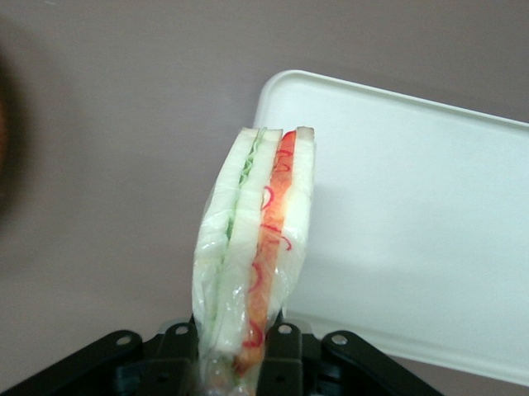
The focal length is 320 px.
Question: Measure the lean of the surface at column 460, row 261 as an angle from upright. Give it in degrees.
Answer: 90 degrees

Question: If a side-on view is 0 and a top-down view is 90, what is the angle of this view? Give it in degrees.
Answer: 87 degrees

